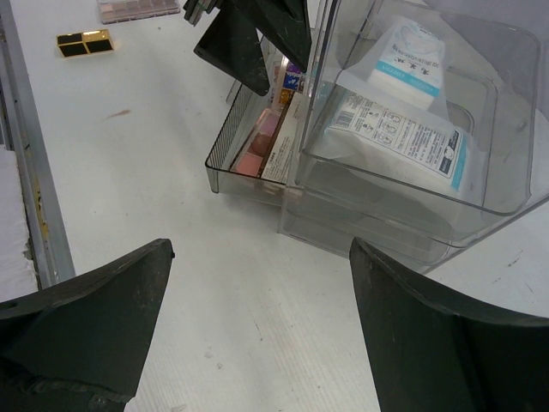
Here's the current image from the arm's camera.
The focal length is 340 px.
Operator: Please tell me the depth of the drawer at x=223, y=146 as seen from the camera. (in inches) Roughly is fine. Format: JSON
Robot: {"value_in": 14}
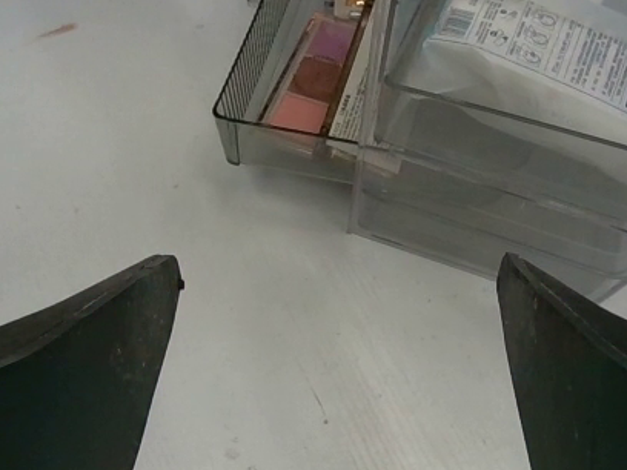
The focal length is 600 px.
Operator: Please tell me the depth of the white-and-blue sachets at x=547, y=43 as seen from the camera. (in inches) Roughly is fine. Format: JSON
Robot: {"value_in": 11}
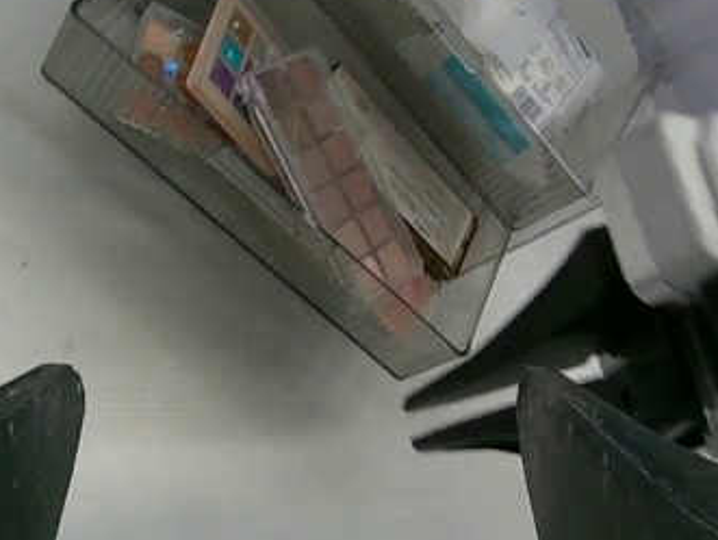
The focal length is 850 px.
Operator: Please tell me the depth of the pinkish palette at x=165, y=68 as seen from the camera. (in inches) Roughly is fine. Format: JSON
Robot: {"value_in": 16}
